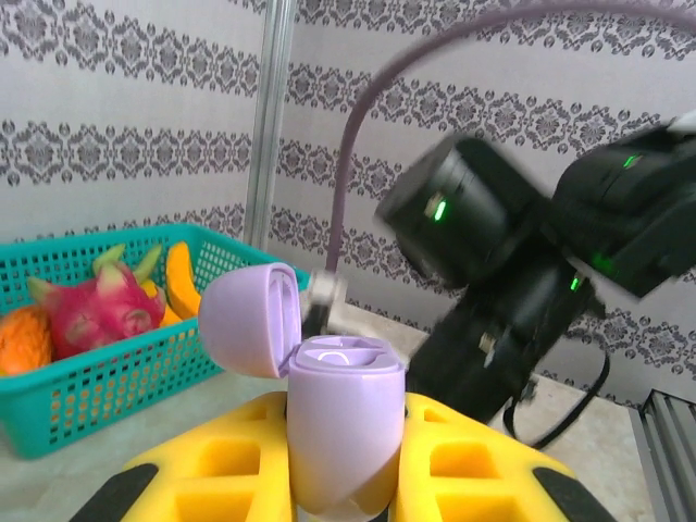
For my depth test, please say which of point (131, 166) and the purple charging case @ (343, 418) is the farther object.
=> Point (131, 166)
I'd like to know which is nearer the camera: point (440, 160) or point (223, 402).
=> Point (440, 160)
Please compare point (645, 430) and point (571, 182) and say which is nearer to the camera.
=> Point (571, 182)
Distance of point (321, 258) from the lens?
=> 33.0 inches
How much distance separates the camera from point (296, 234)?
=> 33.5 inches
